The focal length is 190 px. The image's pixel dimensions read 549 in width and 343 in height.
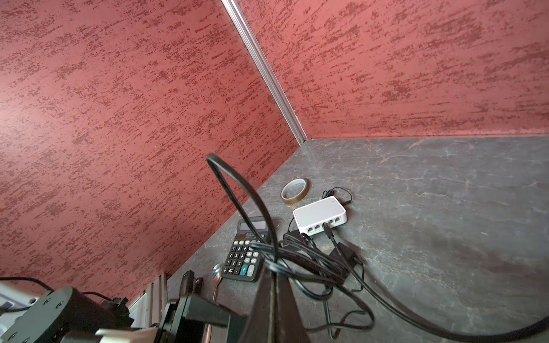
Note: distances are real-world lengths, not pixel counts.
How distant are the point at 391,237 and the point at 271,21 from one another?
0.655m

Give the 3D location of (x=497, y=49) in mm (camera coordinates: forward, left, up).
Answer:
(317, -374, 181)

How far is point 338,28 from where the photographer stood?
481mm

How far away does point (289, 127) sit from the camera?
87.5 centimetres

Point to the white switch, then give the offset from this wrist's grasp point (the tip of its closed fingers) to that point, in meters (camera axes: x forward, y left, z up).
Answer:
(319, 214), offset (0.327, -0.107, -0.047)

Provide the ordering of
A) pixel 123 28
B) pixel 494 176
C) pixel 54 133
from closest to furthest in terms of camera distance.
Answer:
pixel 494 176 → pixel 54 133 → pixel 123 28

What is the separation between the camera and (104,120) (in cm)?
55.3

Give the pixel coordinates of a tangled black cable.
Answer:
(264,213)

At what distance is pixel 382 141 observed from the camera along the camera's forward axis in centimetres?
54.8

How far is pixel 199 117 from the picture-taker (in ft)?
2.235

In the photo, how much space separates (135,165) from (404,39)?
2.512 feet

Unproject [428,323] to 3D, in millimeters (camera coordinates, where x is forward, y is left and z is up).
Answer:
(235, -192, -180)

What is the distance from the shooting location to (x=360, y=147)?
0.585 meters

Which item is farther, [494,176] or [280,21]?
[280,21]

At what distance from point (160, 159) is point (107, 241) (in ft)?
0.898

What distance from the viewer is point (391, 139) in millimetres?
534

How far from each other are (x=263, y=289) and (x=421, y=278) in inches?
12.12

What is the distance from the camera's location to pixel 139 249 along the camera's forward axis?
0.627 meters

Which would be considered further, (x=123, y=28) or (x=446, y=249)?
(x=123, y=28)
